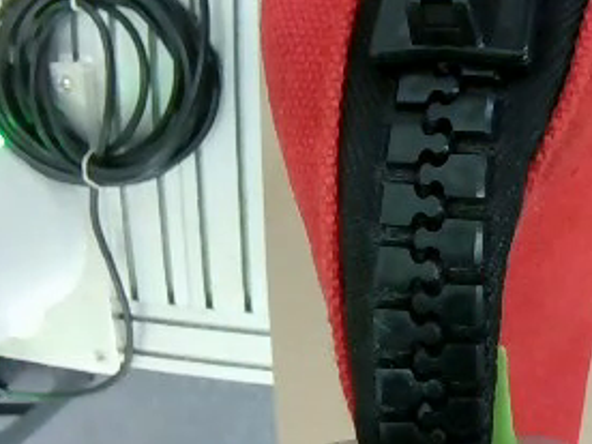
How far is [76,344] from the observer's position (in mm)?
602

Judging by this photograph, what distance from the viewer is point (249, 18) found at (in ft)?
1.574

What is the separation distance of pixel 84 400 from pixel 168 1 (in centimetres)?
135.2

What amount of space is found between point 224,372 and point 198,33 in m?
0.253

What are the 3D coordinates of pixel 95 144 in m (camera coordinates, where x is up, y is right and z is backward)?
(0.051, -0.139, -0.525)

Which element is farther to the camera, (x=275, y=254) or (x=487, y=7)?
(x=275, y=254)

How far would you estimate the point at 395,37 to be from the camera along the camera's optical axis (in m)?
0.089

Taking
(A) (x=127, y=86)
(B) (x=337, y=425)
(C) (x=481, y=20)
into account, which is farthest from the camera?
(A) (x=127, y=86)

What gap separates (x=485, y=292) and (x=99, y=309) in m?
0.528

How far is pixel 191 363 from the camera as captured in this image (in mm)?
595

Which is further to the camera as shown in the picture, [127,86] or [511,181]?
[127,86]

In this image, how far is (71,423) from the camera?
1715 millimetres

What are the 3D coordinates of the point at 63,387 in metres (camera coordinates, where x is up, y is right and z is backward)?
(-0.333, -0.480, -1.527)

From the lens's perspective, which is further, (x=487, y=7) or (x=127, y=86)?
(x=127, y=86)

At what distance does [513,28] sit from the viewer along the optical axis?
3.38 inches

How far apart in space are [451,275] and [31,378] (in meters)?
1.612

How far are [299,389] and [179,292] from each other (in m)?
0.182

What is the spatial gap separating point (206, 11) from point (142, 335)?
0.255 metres

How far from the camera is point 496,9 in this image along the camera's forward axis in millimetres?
87

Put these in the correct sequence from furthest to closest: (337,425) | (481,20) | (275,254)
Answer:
(337,425) → (275,254) → (481,20)

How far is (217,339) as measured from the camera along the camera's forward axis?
58.0 centimetres

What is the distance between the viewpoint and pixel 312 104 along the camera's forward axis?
97 mm

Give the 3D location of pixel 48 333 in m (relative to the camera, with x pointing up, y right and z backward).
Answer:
(-0.089, -0.201, -0.605)
